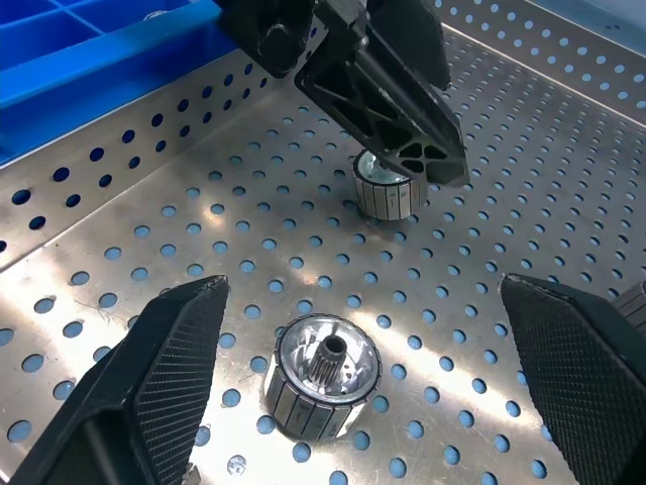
which is nearer, the roller near (323, 376) or pixel (165, 226)
A. the roller near (323, 376)
B. pixel (165, 226)
A.
quick q: pixel (489, 107) under 510 millimeters from the cam?
A. No
B. Yes
B.
What's the 3D distance the roller near (323, 376) to pixel (165, 226)?
A. 104 millimeters
B. 170 millimeters
A.
pixel (202, 412) further than 40 millimeters from cam
A. No
B. Yes
B.
What is the true 3D distance from pixel (388, 159) to pixel (15, 33)?
A. 41 millimeters
B. 174 millimeters
C. 357 millimeters
D. 84 millimeters
B.
How far off is pixel (455, 414) from whoever took this picture?
A. 244 millimeters
B. 160 millimeters
B.
I want to know how far pixel (375, 149) is from the camera.
A. 149 millimeters
B. 252 millimeters
C. 88 millimeters
A.
What depth would a depth sensor at the camera report for pixel (15, 33)?
A. 176 millimeters
B. 119 millimeters
A.
